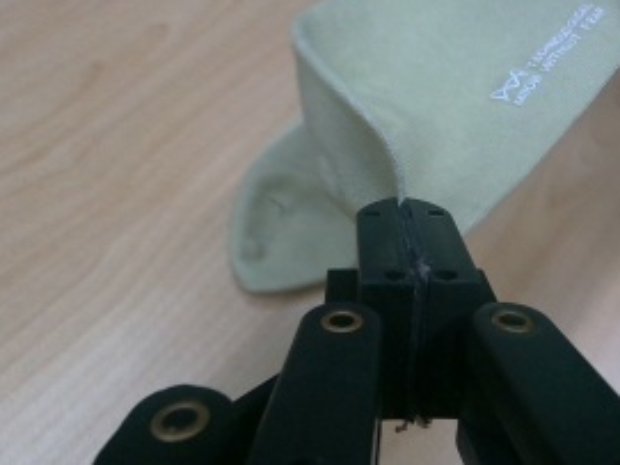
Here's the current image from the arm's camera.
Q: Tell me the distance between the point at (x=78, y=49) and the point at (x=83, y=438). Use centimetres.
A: 20.0
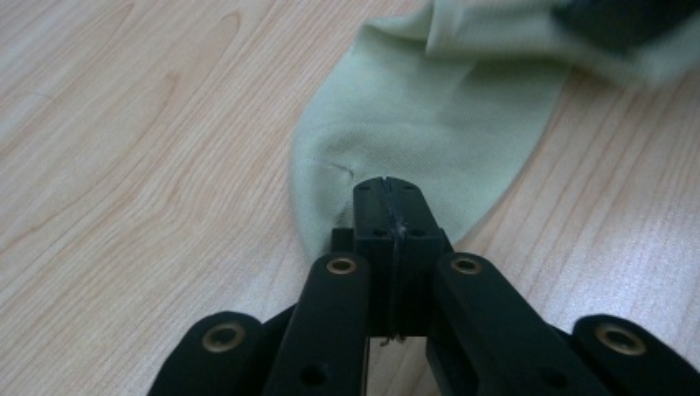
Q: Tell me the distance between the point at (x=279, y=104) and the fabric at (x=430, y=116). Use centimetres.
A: 6.3
